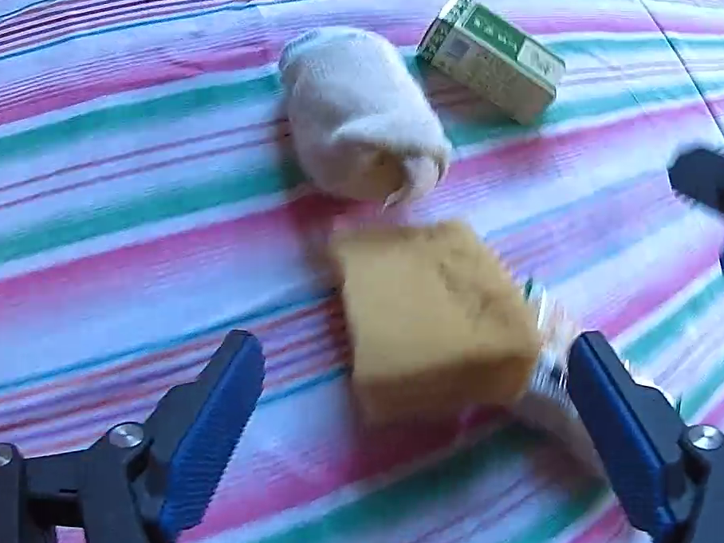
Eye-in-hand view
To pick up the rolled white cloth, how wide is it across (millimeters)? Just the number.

55

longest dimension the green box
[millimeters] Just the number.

72

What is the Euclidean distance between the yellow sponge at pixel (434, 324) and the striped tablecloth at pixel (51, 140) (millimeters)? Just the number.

170

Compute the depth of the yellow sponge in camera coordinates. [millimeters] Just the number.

146

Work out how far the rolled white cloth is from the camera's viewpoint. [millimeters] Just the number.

171

